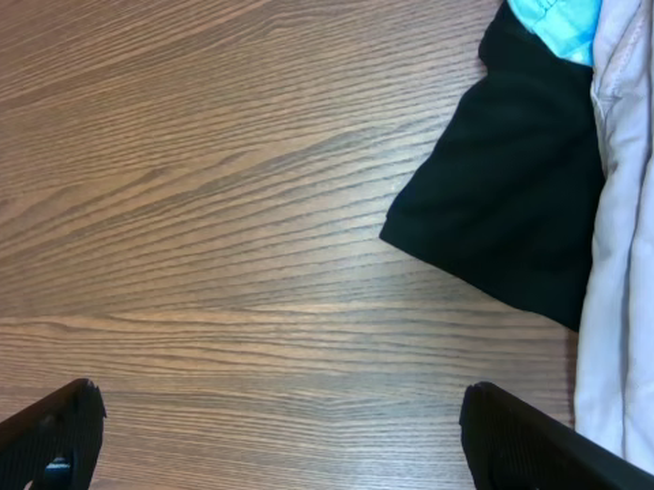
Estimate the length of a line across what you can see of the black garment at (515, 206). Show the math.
Real size ≈ 13.6 cm
Endpoints: (475, 285), (586, 67)
Size in pixels = √((586 - 475)² + (285 - 67)²) = 245 px
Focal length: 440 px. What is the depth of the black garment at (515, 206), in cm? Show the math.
Distance = focal length · real size / size in pixels = 440 · 13.6 / 245 = 24.4 cm
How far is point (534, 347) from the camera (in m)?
0.279
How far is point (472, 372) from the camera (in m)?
0.294
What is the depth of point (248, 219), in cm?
34.0
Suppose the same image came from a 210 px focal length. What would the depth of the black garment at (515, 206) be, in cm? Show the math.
Distance = focal length · real size / size in pixels = 210 · 13.6 / 245 = 11.7 cm
